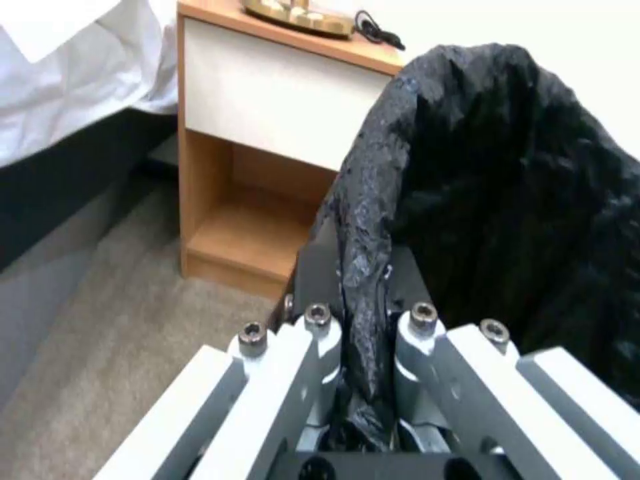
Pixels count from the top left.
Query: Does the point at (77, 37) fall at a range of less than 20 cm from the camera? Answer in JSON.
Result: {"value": false}
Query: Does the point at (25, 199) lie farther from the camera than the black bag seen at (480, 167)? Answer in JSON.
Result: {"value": true}
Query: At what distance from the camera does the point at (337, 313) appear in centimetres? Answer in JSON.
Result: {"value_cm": 9.3}
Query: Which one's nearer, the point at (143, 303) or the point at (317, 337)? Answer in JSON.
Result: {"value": "point at (317, 337)"}
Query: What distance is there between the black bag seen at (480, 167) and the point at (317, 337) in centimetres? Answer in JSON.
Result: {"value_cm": 15.0}
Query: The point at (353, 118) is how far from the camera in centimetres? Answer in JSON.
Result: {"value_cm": 57.1}
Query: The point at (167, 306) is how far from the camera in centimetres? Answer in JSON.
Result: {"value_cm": 68.5}
